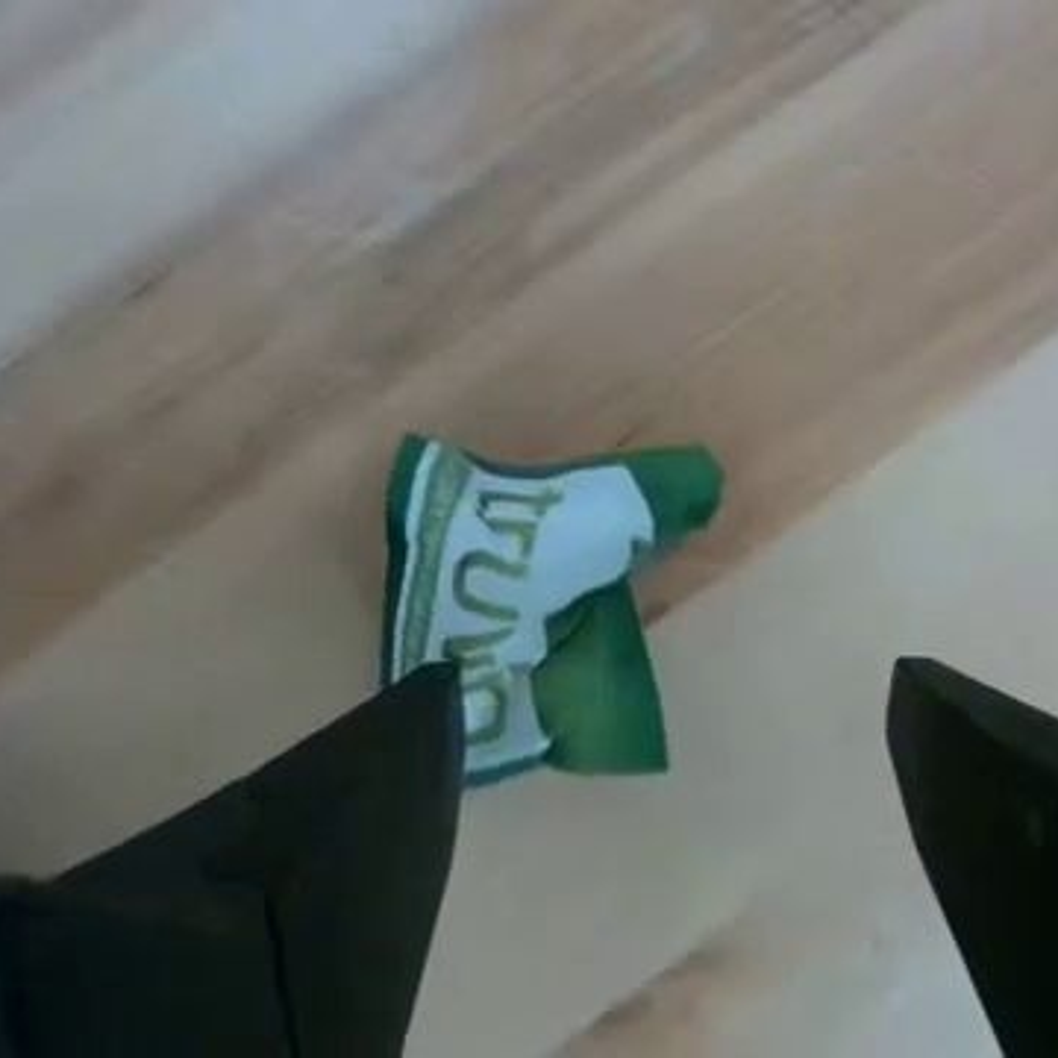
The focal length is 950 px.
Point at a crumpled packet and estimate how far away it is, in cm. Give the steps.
Position in the image: (530, 603)
Endpoints: (545, 765), (554, 465)
Span in pixels = √((554 - 545)² + (765 - 465)²) = 300 px
Physical span ≈ 4.2 cm
Depth = focal length × physical span / span in pixels = 950 × 4.2 / 300 = 13.3 cm
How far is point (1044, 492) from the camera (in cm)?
14.9
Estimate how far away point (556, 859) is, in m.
0.15
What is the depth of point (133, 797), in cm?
14.0
